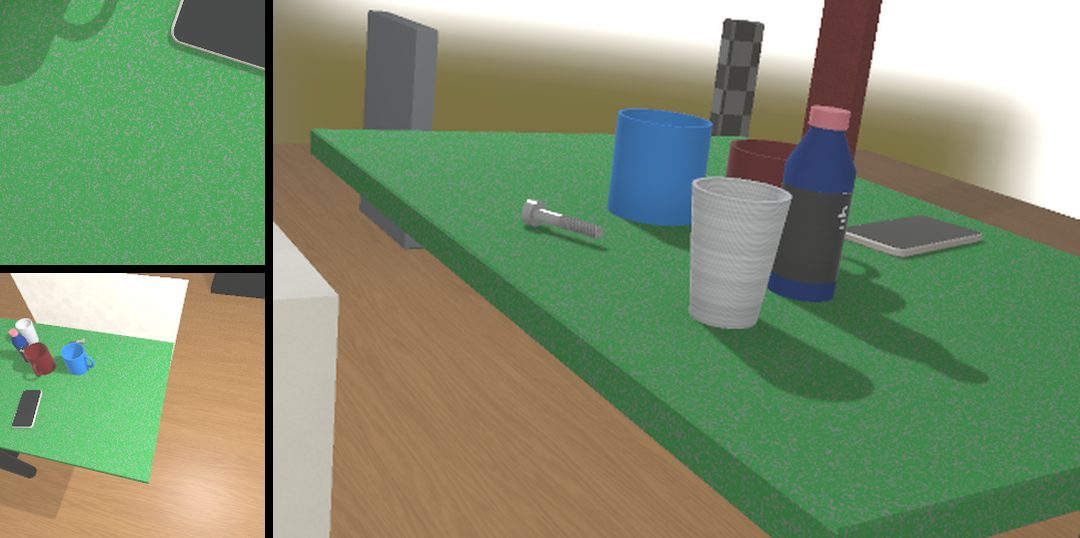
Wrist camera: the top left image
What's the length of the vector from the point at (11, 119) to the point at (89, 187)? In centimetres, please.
About 9.7 centimetres.

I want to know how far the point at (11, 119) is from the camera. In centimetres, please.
About 46.8 centimetres.

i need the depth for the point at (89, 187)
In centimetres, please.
About 48.5 centimetres.

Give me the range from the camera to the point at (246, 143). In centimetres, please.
About 45.5 centimetres.

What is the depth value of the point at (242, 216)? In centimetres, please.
About 48.0 centimetres.

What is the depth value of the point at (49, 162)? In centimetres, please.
About 48.0 centimetres.

